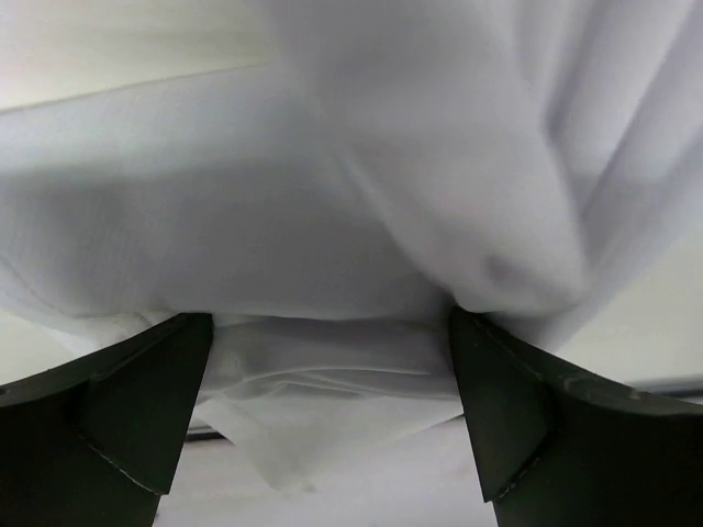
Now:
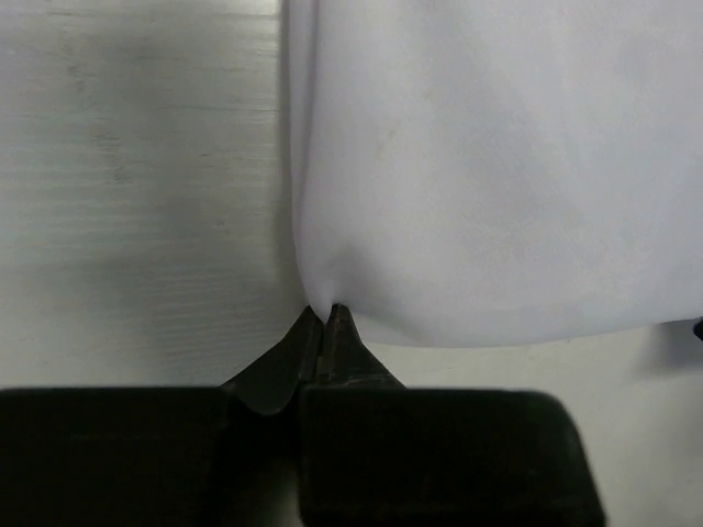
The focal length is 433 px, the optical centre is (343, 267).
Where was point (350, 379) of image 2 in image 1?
on the gripper
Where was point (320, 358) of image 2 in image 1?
on the gripper
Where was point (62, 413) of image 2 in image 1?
on the gripper
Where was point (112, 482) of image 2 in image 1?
on the gripper
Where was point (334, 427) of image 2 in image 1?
on the gripper
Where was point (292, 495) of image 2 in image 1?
on the gripper
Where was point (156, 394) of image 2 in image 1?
on the gripper
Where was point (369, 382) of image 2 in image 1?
on the gripper
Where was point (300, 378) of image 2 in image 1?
on the gripper
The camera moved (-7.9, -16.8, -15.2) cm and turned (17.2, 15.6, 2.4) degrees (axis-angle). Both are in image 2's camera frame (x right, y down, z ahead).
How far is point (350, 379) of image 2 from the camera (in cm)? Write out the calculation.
Same point in image 1: it moves with the camera, so can't triangulate
Depth ~ 8.5 cm
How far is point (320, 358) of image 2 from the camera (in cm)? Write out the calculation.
Same point in image 1: it moves with the camera, so can't triangulate
Depth ~ 9.7 cm
